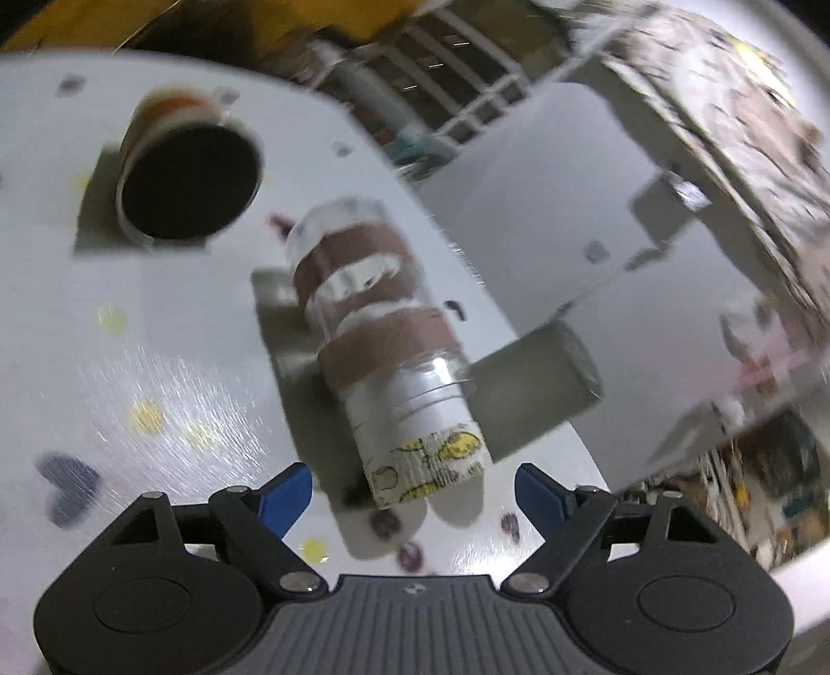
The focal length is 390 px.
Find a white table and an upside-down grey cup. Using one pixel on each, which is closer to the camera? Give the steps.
White table: at (156, 364), depth: about 15.1 cm
Upside-down grey cup: at (535, 395), depth: about 22.8 cm
Compare the depths: 15.1 < 22.8
Closer to the camera: white table
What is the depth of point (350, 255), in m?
0.192
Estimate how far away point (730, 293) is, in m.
0.732
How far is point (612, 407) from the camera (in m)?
0.986
